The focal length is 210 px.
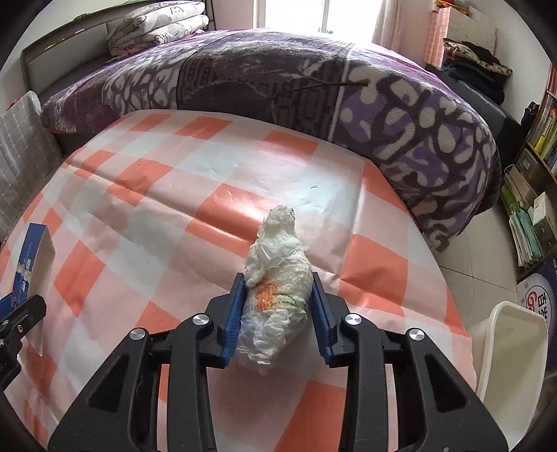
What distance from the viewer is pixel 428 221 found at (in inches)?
10.40

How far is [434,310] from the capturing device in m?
0.139

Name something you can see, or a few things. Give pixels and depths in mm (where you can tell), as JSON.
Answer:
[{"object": "white bin", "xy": [512, 334]}, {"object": "crumpled white wrapper wad", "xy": [279, 243], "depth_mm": 109}, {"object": "box", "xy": [30, 254]}, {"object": "purple patterned blanket", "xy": [279, 87], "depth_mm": 242}]

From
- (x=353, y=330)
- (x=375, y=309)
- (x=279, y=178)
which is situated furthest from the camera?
(x=279, y=178)

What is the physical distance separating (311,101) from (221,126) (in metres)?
0.119

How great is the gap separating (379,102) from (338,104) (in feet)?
0.177

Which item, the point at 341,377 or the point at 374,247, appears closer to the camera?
the point at 341,377

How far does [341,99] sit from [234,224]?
210mm

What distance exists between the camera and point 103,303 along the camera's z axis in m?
0.112

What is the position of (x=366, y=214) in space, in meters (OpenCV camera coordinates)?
(0.075, -0.011, 0.172)

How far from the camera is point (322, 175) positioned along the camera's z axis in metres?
0.194

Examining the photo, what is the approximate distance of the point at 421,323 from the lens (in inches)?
4.89

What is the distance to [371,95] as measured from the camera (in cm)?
21.5

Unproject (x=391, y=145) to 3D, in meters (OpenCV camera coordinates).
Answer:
(0.145, -0.105, 0.233)

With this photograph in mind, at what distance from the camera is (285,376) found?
0.318ft

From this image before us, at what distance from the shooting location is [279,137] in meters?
0.230

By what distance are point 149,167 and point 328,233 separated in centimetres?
18.1
